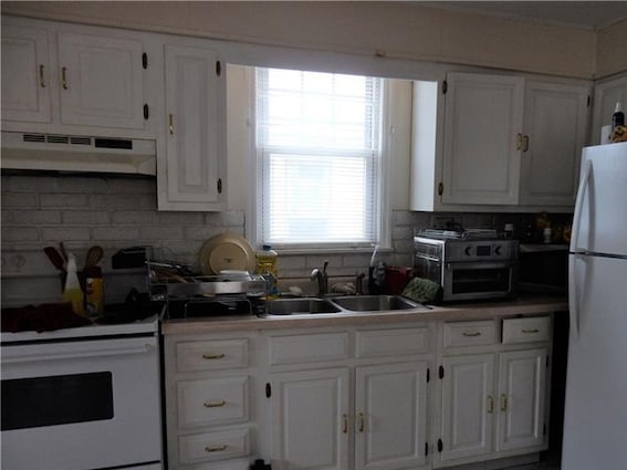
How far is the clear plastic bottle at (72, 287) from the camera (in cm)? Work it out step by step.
Opposite edges: (73, 254), (76, 313)
Physical span ≈ 25.6 cm
Span in pixels = √((76 - 73)² + (313 - 254)²) = 59 px
Focal length ≈ 520 px
Depth = focal length · physical span / span in pixels = 520 · 25.6 / 59 = 225.6 cm
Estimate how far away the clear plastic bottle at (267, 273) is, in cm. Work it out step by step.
Opposite edges: (267, 244), (267, 295)
Physical span ≈ 27.6 cm
Span in pixels = 295 - 244 = 51 px
Depth = focal length · physical span / span in pixels = 520 · 27.6 / 51 = 281.4 cm
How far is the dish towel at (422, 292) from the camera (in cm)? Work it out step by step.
Opposite edges: (406, 285), (437, 296)
Physical span ≈ 17.3 cm
Span in pixels = √((437 - 406)² + (296 - 285)²) = 33 px
Depth = focal length · physical span / span in pixels = 520 · 17.3 / 33 = 272.6 cm
